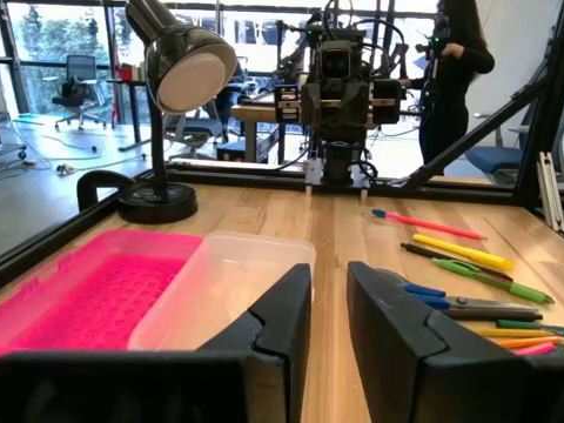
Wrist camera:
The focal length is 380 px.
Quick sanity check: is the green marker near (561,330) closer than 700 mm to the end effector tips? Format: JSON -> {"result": true}
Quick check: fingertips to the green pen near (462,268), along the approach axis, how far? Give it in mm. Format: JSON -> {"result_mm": 335}
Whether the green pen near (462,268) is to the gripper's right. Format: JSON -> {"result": true}
